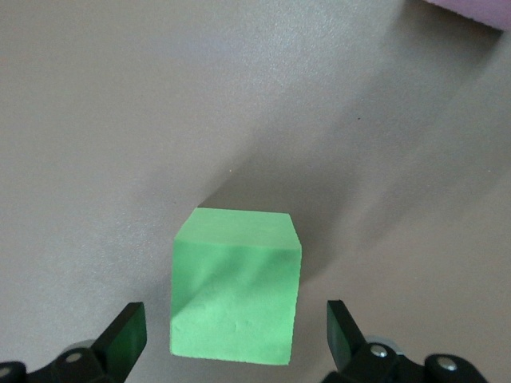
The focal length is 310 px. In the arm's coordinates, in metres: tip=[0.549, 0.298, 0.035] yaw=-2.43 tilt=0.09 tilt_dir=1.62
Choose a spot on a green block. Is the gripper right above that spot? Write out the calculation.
Green block: pixel (236, 258)
Where the gripper would land: (237, 305)
Error right in the image ≈ 0.004 m
Error up in the image ≈ 0.038 m
Image right, in the arm's axes = (cos(yaw), sin(yaw)) = (cos(-2.43), sin(-2.43)) = (-0.757, -0.653)
Image up, in the arm's axes = (-sin(yaw), cos(yaw)) = (0.653, -0.757)
Move = error right * image right + error up * image up = 0.004 * (-0.757, -0.653) + 0.038 * (0.653, -0.757) = (0.022, -0.031) m
New position = tip + move = (0.549, 0.298) + (0.022, -0.031) = (0.571, 0.267) m
Distance to move = sqrt(0.022^2 + (-0.031)^2) = 0.038 m
Lined up (within 0.02 m)? 0.038 >= 0.02, so no
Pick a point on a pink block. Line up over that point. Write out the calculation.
Pink block: pixel (490, 13)
Where the gripper would land: (237, 305)
Error right in the image ≈ 0.132 m
Error up in the image ≈ 0.148 m
Image right, in the arm's axes = (cos(yaw), sin(yaw)) = (cos(-2.43), sin(-2.43)) = (-0.757, -0.653)
Image up, in the arm's axes = (-sin(yaw), cos(yaw)) = (0.653, -0.757)
Move = error right * image right + error up * image up = 0.132 * (-0.757, -0.653) + 0.148 * (0.653, -0.757) = (-0.003, -0.198) m
New position = tip + move = (0.549, 0.298) + (-0.003, -0.198) = (0.546, 0.100) m
Distance to move = sqrt((-0.003)^2 + (-0.198)^2) = 0.198 m
Lined up before the move (within 0.02 m)? 0.198 >= 0.02, so no
